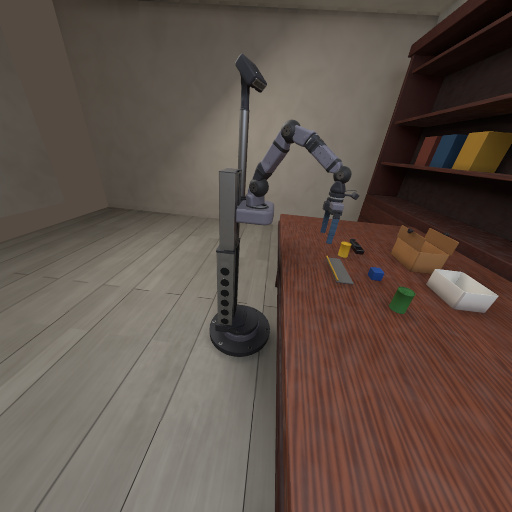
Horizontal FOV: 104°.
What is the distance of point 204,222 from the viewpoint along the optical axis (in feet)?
12.406

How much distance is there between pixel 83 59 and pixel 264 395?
5.071 meters

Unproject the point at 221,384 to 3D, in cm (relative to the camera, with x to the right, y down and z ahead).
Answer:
(-21.4, 79.8, 123.7)

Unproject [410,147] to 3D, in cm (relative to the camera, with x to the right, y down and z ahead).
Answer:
(200.7, -140.9, 258.9)

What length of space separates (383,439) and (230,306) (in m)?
1.047

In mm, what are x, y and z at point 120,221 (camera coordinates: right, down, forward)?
(-2376, -605, 3494)

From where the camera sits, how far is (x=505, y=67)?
5.360ft

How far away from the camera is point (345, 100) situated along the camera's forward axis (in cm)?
297.8

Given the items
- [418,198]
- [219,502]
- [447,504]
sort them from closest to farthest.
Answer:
[447,504] < [219,502] < [418,198]

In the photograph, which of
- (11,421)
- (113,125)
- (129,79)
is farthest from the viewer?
(113,125)

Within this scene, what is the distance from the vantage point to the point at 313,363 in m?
0.564

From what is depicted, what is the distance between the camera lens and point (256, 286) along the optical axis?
214.7 centimetres

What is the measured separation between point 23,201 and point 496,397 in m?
5.731

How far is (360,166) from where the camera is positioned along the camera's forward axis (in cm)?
336.0

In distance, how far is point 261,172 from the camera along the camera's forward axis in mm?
1000

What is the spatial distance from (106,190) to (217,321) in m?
4.127

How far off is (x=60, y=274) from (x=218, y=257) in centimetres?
201.1

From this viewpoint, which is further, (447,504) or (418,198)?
(418,198)

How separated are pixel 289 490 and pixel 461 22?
10.294 ft

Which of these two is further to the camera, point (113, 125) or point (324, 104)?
point (113, 125)

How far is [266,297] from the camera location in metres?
2.000

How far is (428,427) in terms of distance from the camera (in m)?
0.449

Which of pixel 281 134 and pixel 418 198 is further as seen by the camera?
pixel 418 198
